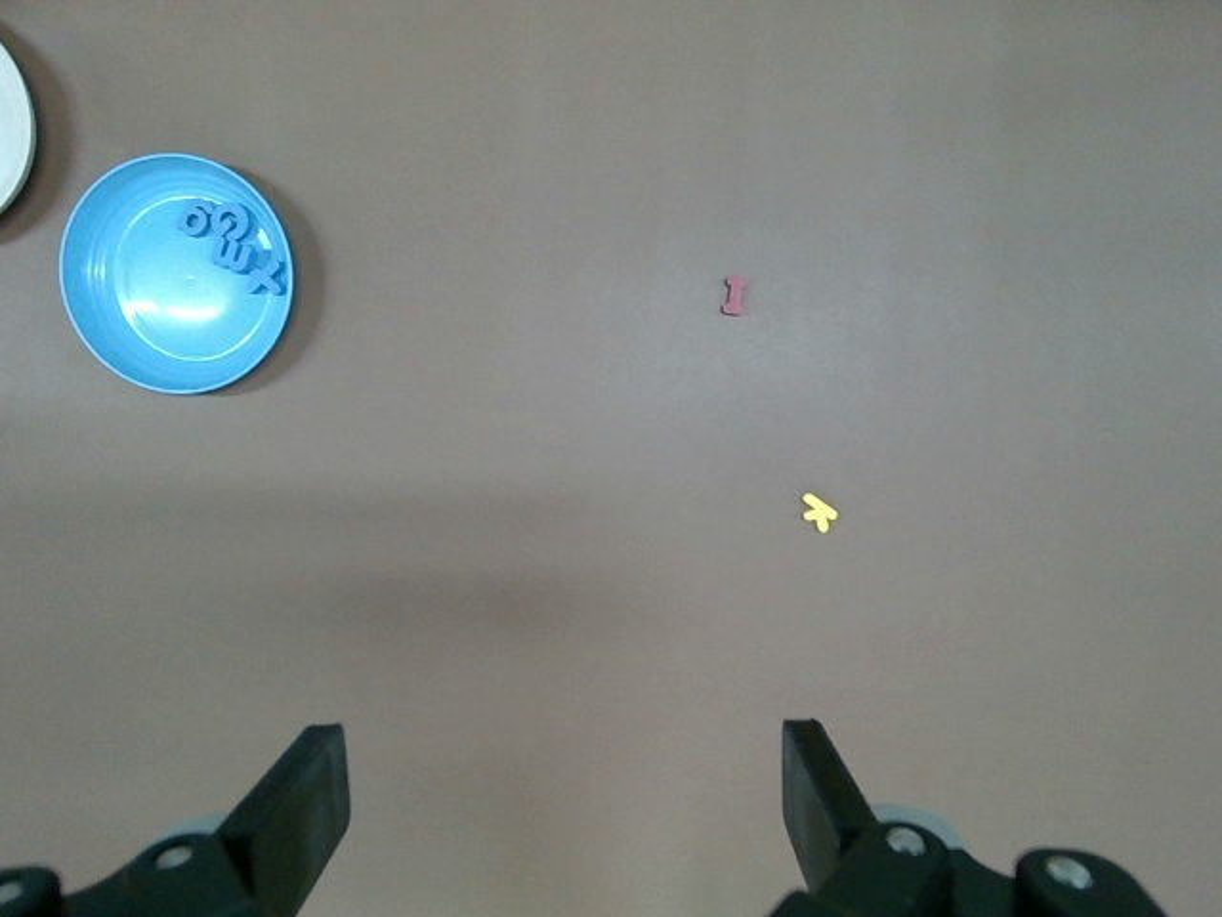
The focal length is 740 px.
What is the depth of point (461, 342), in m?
0.645
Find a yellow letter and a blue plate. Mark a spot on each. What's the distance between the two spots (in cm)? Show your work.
Yellow letter: at (818, 509), depth: about 65.1 cm
Blue plate: at (155, 306), depth: about 64.1 cm
Difference in the image plane: about 60.7 cm
Depth difference = 65.1 - 64.1 = 1.0 cm
Total distance = sqrt(difference in the image plane^2 + depth difference^2) = sqrt(60.7^2 + 1.0^2) = 60.7 cm
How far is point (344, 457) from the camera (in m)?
0.655
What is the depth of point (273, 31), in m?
0.625
